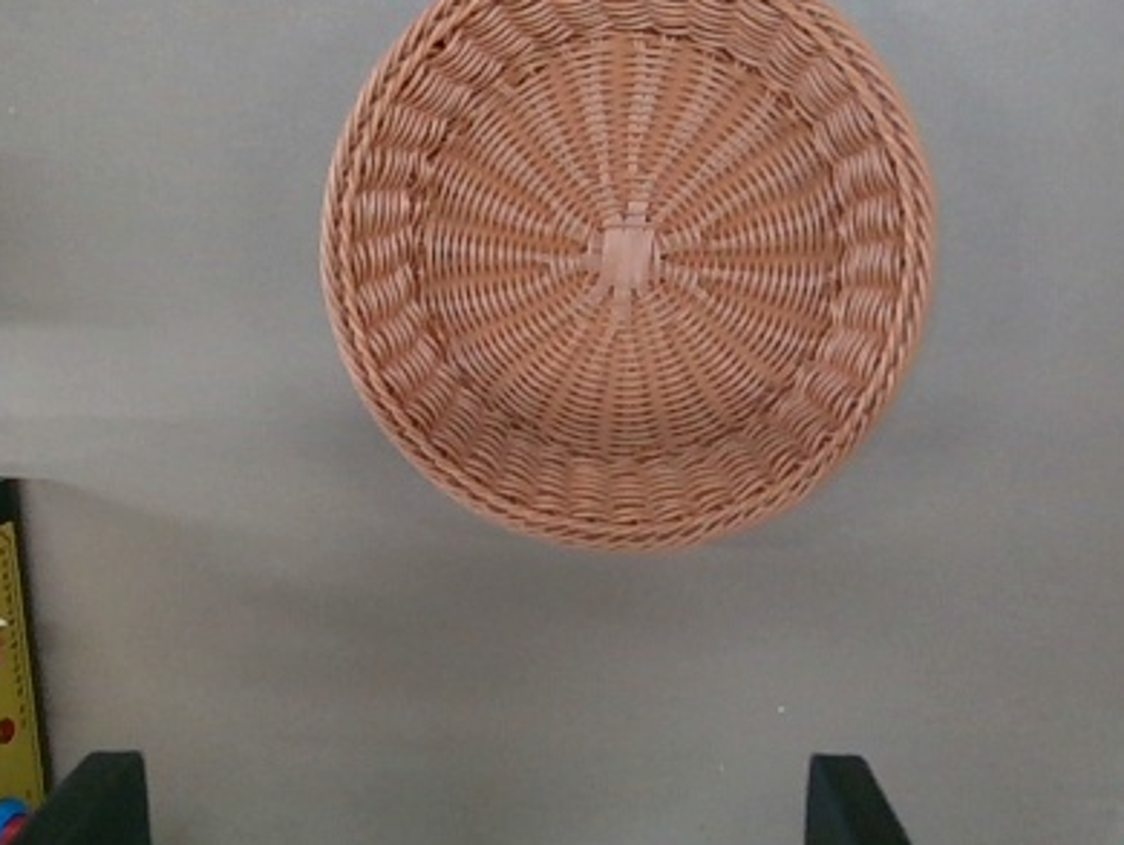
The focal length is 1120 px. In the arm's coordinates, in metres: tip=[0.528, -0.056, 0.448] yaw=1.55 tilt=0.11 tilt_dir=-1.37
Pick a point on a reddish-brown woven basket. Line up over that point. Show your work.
Reddish-brown woven basket: at (629, 197)
Where the gripper would land: (627, 358)
Offset right in the image ~ 0.001 m
Offset up in the image ~ 0.082 m
Image right, in the arm's axes = (cos(yaw), sin(yaw)) = (cos(1.55), sin(1.55)) = (0.021, 1.000)
Image up, in the arm's axes = (-sin(yaw), cos(yaw)) = (-1.000, 0.021)
Move = offset right * image right + offset up * image up = 0.001 * (0.021, 1.000) + 0.082 * (-1.000, 0.021) = (-0.082, 0.003) m
Target = tip + move = (0.528, -0.056) + (-0.082, 0.003) = (0.446, -0.053) m
Distance to move = sqrt((-0.082)**2 + 0.003**2) = 0.082 m
Already lined up (within 0.02 m)? 0.082 >= 0.02, so no
